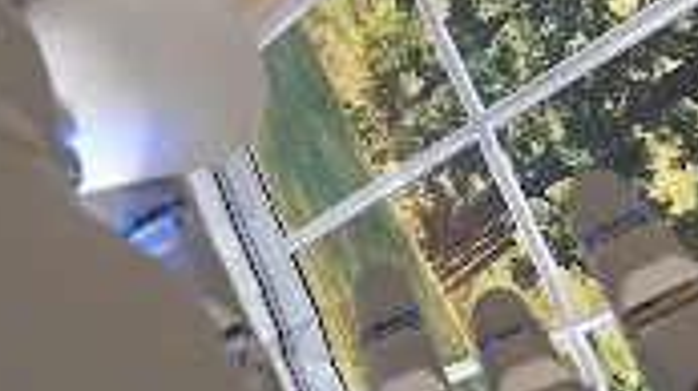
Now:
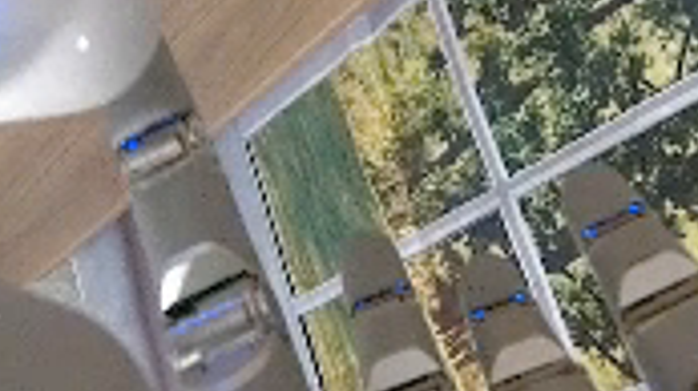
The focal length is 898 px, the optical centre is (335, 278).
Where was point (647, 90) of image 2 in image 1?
[612, 20]
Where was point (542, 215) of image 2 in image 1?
[519, 144]
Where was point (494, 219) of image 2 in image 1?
[473, 151]
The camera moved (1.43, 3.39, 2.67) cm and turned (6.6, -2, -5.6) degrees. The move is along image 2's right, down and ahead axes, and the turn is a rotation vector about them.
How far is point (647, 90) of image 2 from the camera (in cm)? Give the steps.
Match in image 1: (612, 20)
Lens distortion: small, but non-square pixels can throw off triangulation
Estimated depth ≈ 47.0 cm
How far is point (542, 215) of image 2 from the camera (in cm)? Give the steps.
Match in image 1: (519, 144)
Lens distortion: small, but non-square pixels can throw off triangulation
Estimated depth ≈ 51.6 cm
